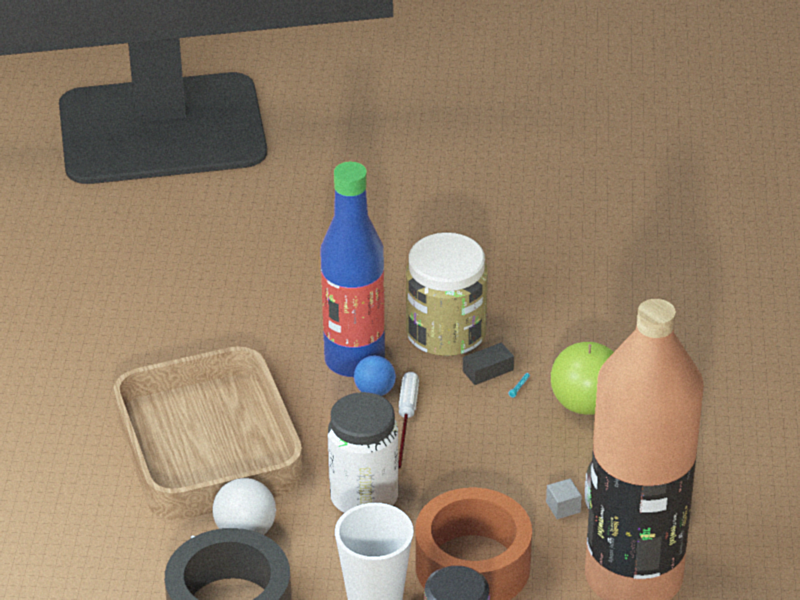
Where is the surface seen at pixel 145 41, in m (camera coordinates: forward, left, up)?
(2.552, 0.272, 0.277)

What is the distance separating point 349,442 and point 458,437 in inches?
6.84

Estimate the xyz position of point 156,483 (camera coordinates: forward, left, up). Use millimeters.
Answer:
(2218, 226, -171)

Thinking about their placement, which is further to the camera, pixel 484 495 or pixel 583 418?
pixel 583 418

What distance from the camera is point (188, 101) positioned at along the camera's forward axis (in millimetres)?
2659

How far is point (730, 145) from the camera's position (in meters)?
2.609

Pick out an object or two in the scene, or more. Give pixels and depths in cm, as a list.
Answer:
- bottle [643, 462]: 198.3 cm
- screwdriver [407, 405]: 227.9 cm

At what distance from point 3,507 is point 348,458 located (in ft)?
1.083

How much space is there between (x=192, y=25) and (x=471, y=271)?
467 millimetres

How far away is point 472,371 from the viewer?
2314 millimetres

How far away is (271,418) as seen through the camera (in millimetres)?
2283

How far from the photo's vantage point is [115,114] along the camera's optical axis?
2.641 meters

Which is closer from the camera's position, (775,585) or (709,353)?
(775,585)

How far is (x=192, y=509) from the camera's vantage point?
85.94 inches

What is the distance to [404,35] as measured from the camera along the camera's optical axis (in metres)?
2.771

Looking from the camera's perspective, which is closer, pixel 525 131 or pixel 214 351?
pixel 214 351

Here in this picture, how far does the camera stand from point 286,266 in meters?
2.458

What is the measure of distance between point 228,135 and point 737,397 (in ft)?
2.158
